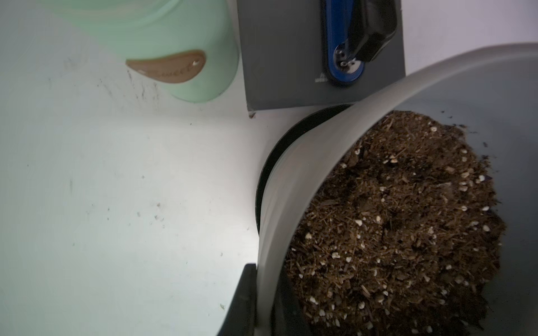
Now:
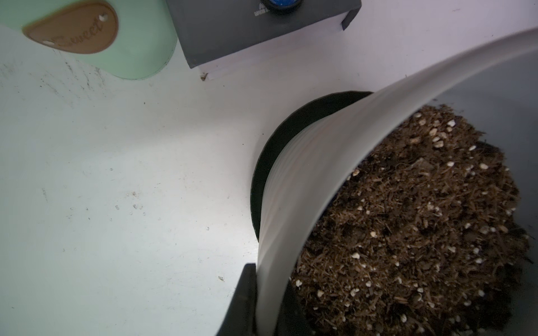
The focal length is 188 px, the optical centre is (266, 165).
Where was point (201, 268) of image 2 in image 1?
[205, 292]
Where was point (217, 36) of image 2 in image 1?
[278, 91]
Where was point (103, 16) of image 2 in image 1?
[195, 62]
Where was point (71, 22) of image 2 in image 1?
[171, 64]
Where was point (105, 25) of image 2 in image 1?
[193, 68]
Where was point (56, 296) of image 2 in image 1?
[51, 289]
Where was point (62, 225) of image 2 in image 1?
[79, 219]
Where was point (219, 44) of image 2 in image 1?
[279, 98]
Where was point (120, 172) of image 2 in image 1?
[151, 182]
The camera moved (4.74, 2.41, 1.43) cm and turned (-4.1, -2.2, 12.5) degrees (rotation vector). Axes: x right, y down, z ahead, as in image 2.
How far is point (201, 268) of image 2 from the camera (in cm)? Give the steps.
Match in image 1: (205, 292)
Lens distortion: small, but non-square pixels can throw off triangulation
Estimated depth ≈ 24.2 cm
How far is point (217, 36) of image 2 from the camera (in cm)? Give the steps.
Match in image 1: (278, 91)
Lens distortion: small, but non-square pixels can throw off triangulation
Estimated depth ≈ 17.3 cm
